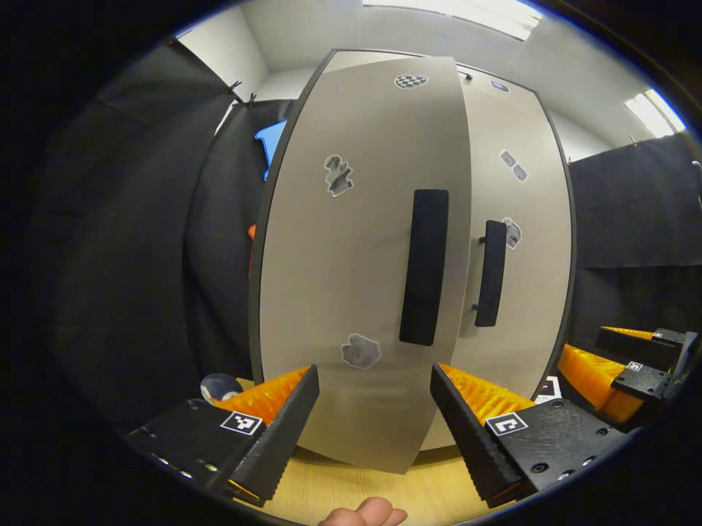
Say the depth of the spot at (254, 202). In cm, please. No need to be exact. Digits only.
83
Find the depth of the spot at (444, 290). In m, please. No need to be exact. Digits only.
0.15
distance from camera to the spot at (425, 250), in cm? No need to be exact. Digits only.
15
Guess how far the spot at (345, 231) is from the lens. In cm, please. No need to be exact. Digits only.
18
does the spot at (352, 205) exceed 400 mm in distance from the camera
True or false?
False
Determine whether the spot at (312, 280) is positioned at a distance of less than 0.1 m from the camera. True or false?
False
